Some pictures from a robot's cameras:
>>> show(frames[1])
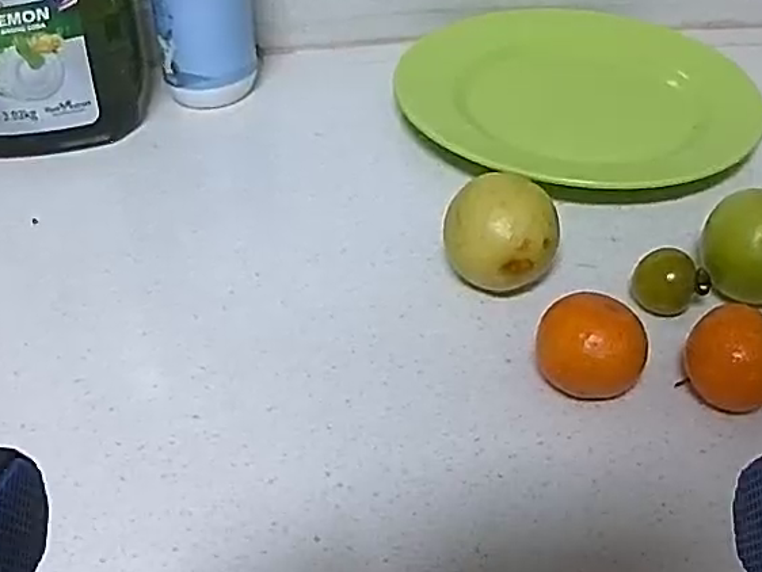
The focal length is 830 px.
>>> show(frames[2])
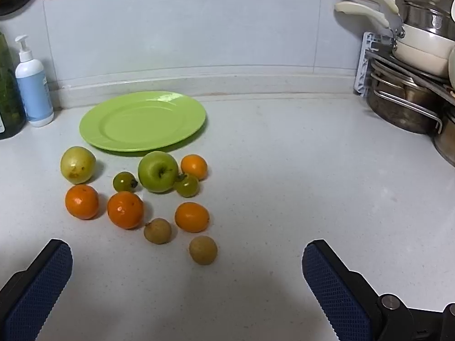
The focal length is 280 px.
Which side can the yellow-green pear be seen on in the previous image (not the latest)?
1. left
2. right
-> 2
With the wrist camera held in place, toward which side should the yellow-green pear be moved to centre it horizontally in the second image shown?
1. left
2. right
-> 2
